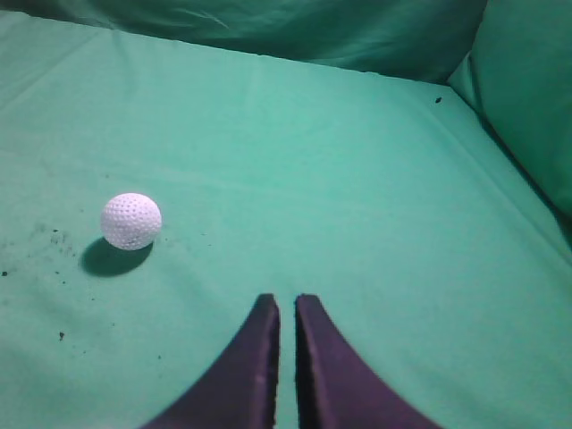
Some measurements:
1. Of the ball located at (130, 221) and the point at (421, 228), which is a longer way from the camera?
The point at (421, 228)
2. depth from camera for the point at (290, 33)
~60 cm
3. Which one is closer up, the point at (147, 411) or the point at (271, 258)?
The point at (147, 411)
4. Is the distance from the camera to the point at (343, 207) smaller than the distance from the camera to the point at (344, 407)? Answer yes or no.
No
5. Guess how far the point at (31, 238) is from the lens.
~30 cm
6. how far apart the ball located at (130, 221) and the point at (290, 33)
~41 cm
